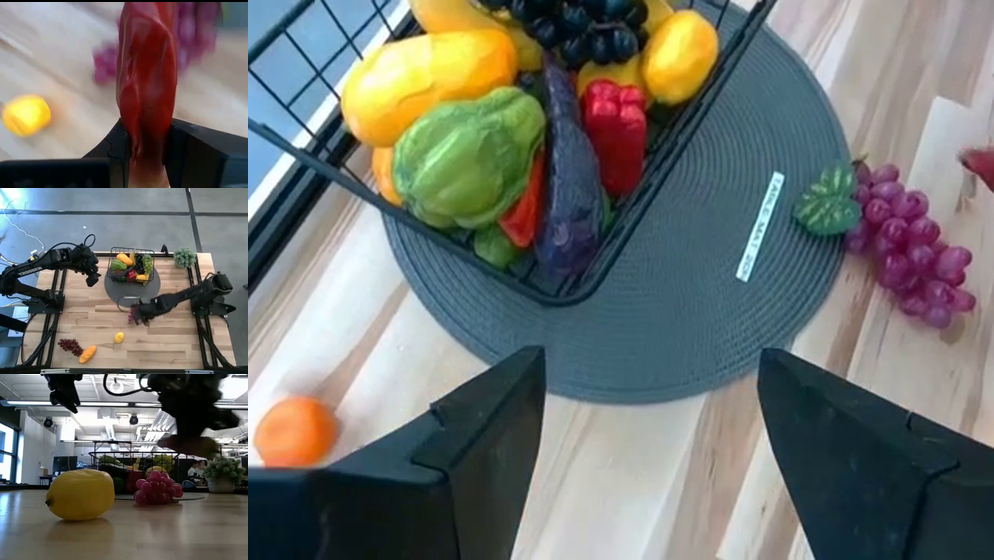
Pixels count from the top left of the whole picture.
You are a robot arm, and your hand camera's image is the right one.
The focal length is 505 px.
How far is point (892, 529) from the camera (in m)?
0.07
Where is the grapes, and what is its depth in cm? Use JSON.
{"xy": [905, 248], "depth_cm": 35.5}
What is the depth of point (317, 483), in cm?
3.6
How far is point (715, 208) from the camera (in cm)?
39.3
